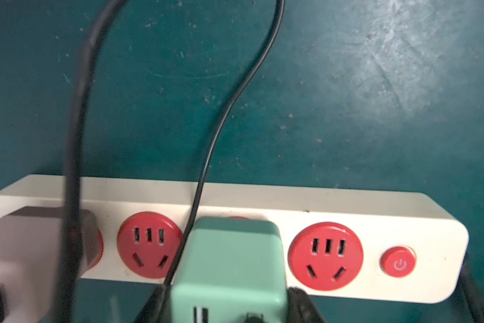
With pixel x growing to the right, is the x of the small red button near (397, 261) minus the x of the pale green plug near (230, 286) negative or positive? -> Positive.
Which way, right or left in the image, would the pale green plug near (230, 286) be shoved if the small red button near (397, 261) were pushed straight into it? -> Left.
